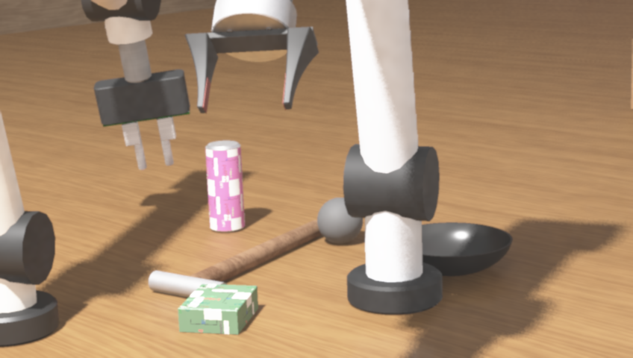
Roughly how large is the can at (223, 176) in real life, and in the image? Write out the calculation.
Physical size ≈ 14.0 cm
Edges: (222, 141), (227, 233)
Size in pixels = √((227 − 222)² + (233 − 141)²) = 92 px
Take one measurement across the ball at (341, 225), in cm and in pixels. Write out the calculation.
Physical size ≈ 6.4 cm
Edges: (323, 205), (353, 238)
Size in pixels = √((353 − 323)² + (238 − 205)²) = 45 px
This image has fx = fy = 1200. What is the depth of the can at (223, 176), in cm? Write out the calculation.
Depth = focal length × physical size ÷ size in pixels = 1200 × 14.0 ÷ 92 = 182.6 cm
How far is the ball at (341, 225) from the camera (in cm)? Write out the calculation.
Depth = focal length × physical size ÷ size in pixels = 1200 × 6.4 ÷ 45 = 170.7 cm
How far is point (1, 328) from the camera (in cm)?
137.6
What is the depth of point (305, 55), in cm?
100.7
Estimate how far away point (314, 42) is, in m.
1.015
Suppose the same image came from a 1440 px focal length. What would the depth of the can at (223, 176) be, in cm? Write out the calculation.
Depth = focal length × physical size ÷ size in pixels = 1440 × 14.0 ÷ 92 = 219.1 cm
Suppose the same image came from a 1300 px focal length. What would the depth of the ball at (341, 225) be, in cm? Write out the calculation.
Depth = focal length × physical size ÷ size in pixels = 1300 × 6.4 ÷ 45 = 184.9 cm
